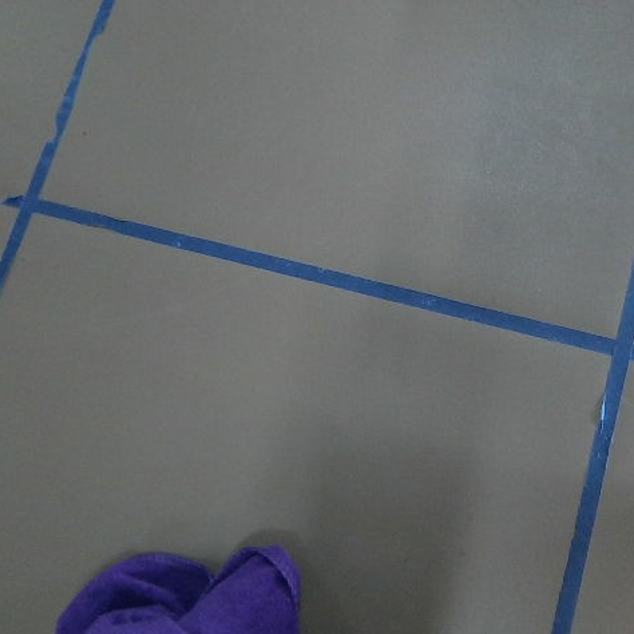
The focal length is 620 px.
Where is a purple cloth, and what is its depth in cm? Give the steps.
Position in the image: (155, 595)
Opposite edges: (78, 594), (298, 594)
Span in the image = 298 - 78 = 220 px
Physical span ≈ 13.2 cm
Depth = focal length * physical span / span in the image = 620 * 13.2 / 220 = 37.2 cm
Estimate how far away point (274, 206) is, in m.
0.407
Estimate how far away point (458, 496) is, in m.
0.366
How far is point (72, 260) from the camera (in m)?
0.411
